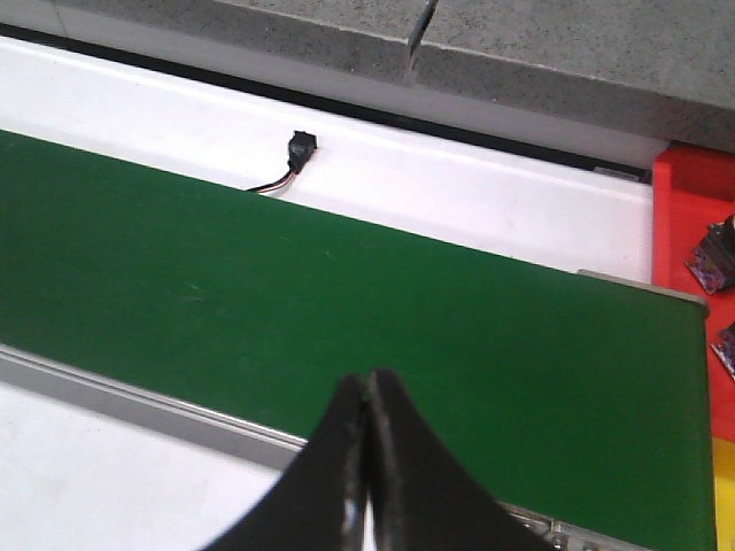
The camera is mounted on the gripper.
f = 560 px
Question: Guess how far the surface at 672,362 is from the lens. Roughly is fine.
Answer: About 12 in

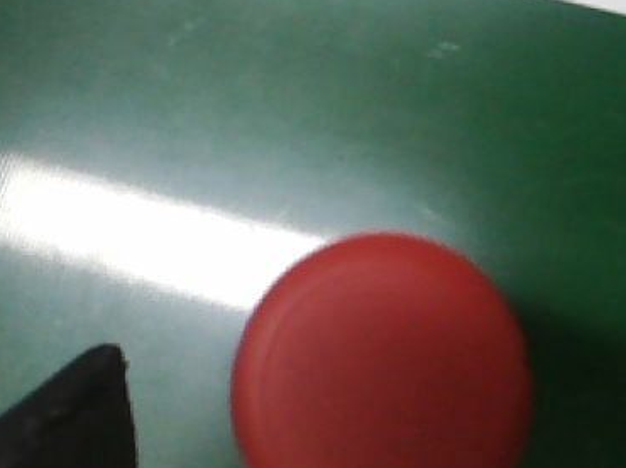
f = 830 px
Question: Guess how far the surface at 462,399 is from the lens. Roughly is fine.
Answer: About 4 in

